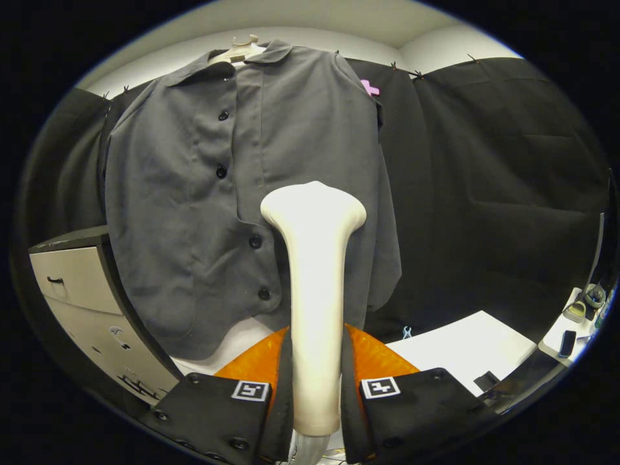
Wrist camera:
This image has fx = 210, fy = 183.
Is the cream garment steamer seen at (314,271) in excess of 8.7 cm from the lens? Yes
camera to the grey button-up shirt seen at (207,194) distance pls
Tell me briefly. Approximately 24.5 cm.
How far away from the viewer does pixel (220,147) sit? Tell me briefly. 23.5 cm from the camera.
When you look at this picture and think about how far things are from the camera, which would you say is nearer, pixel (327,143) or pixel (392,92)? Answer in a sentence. Pretty sure it's pixel (327,143).
